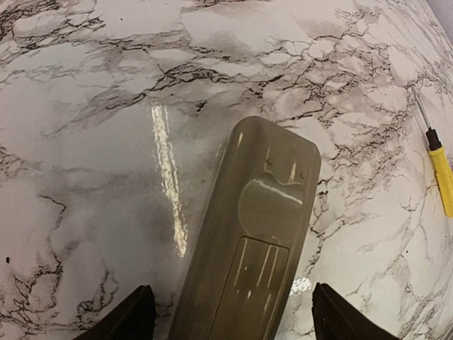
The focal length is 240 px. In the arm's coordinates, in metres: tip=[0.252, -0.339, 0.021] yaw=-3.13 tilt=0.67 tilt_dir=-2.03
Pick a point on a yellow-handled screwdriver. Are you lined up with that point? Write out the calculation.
Yellow-handled screwdriver: pixel (439, 149)
Where the gripper would land if lowered straight down: (233, 299)
Error right in the picture ≈ 0.215 m
Error up in the picture ≈ 0.088 m
Picture right, in the arm's axes = (cos(yaw), sin(yaw)) = (cos(-3.13), sin(-3.13)) = (-1.000, -0.012)
Picture up, in the arm's axes = (-sin(yaw), cos(yaw)) = (0.012, -1.000)
Move = error right × picture right + error up × picture up = 0.215 × (-1.000, -0.012) + 0.088 × (0.012, -1.000) = (-0.214, -0.091) m
Target = tip + move = (0.252, -0.339) + (-0.214, -0.091) = (0.038, -0.430) m
Length of the move = √((-0.214)² + (-0.091)²) = 0.233 m
Lined up (within 0.02 m)? 0.233 ≥ 0.02, so no
